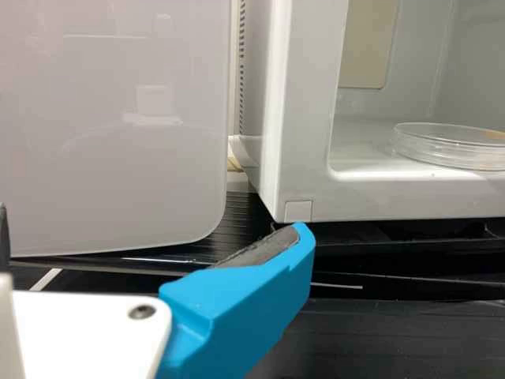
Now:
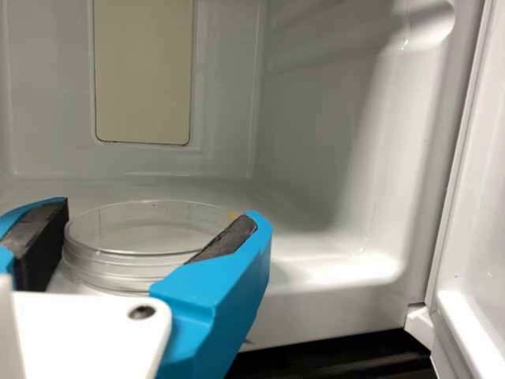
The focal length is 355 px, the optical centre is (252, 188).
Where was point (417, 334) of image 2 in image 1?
out of view
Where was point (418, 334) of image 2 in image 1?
out of view
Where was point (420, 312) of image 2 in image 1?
out of view
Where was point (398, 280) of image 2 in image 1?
out of view
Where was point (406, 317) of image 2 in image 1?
out of view
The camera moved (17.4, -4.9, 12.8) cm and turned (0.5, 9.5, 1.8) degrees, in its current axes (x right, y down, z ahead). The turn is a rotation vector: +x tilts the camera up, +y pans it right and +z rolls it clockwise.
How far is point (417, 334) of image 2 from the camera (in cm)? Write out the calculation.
In image 1: out of view, so can't triangulate
Estimated depth ≈ 14.4 cm
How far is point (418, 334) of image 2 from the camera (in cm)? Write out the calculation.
In image 1: out of view, so can't triangulate
Estimated depth ≈ 14.4 cm
